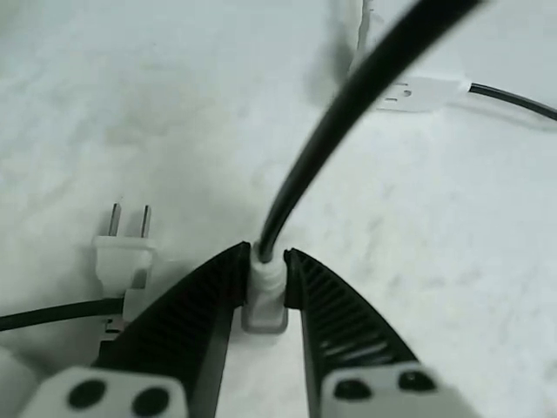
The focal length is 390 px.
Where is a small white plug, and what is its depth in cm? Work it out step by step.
Location: (264, 311)
Edges: (247, 288), (285, 288)
Size in the image = 285 - 247 = 38 px
Real size ≈ 1.2 cm
Distance = focal length · real size / size in the image = 390 · 1.2 / 38 = 12.3 cm
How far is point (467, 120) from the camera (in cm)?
20.5
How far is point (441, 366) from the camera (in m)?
0.159
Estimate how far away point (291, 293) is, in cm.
12.3
